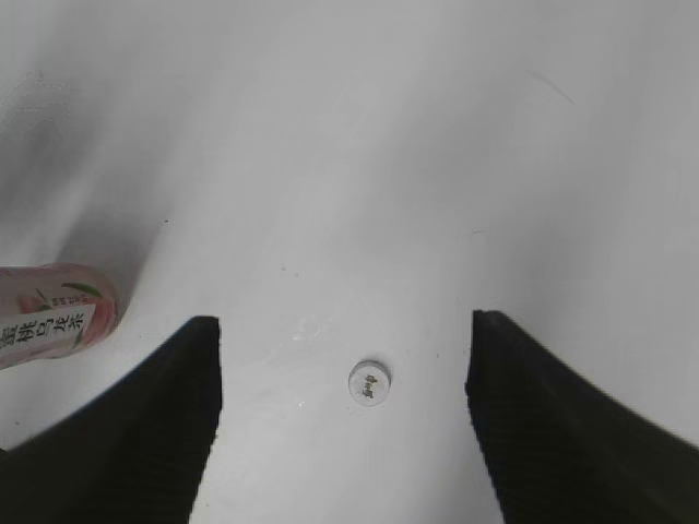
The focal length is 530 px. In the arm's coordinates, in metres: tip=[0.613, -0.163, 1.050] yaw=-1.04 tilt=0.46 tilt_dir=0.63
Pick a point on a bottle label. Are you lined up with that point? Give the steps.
Bottle label: at (30, 332)
Going straight down, the gripper lands at: (357, 287)
Offset right in the image ≈ -0.178 m
Offset up in the image ≈ -0.019 m
Image right, in the arm's axes = (cos(yaw), sin(yaw)) = (cos(-1.04), sin(-1.04)) = (0.506, -0.862)
Image up, in the arm's axes = (-sin(yaw), cos(yaw)) = (0.862, 0.506)
Move = offset right · image right + offset up · image up = -0.178 · (0.506, -0.862) + (-0.019) · (0.862, 0.506) = (-0.106, 0.144) m
New position = tip + move = (0.613, -0.163) + (-0.106, 0.144) = (0.507, -0.019) m
Length of the move = √((-0.106)² + 0.144²) = 0.179 m
Lined up (within 0.02 m)? 0.179 ≥ 0.02, so no
